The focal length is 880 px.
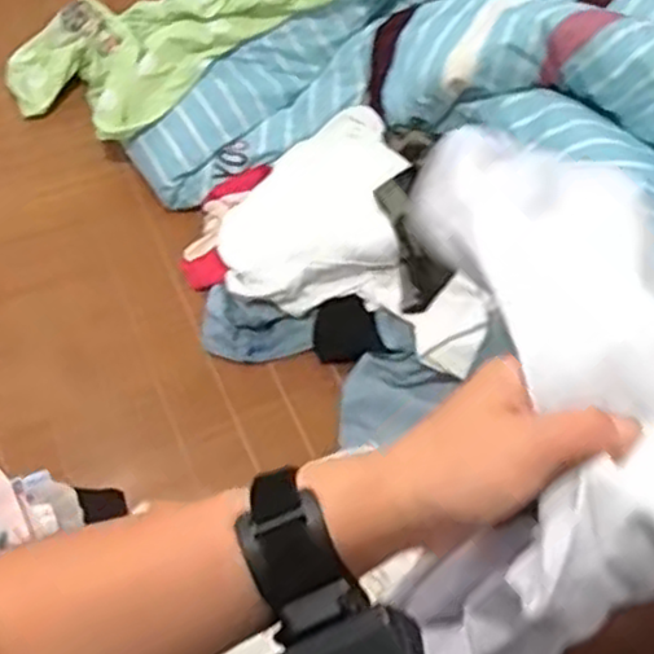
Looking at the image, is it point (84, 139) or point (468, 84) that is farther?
point (84, 139)

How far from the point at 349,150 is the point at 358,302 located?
226 millimetres

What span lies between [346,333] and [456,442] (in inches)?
27.30

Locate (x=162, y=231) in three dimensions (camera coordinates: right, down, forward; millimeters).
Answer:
(-216, -127, 1133)

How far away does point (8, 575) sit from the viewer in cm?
36.2

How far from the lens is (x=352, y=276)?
1.040m

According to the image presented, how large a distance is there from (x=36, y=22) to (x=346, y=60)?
0.519 m

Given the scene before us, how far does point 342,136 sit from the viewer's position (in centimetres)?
116.0

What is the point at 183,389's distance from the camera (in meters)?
1.016

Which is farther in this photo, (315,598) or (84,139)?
(84,139)

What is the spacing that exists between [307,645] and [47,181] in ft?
3.192

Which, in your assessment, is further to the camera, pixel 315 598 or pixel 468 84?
pixel 468 84

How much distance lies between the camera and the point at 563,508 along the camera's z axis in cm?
34.8

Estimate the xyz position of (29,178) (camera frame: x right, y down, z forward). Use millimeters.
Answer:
(-416, -208, 1194)

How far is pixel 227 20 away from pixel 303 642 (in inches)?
37.53

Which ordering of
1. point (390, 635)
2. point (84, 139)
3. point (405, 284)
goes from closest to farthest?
point (390, 635)
point (405, 284)
point (84, 139)

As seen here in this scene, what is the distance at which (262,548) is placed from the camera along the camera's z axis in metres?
0.358

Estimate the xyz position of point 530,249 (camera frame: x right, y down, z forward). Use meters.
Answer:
(0.096, -0.038, 0.420)

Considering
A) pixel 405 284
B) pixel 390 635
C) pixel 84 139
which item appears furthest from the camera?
pixel 84 139

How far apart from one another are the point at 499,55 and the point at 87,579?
89.6 centimetres

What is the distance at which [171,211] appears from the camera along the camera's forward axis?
44.91 inches

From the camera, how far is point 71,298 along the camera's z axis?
1.083 metres

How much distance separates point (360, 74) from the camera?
115.6cm
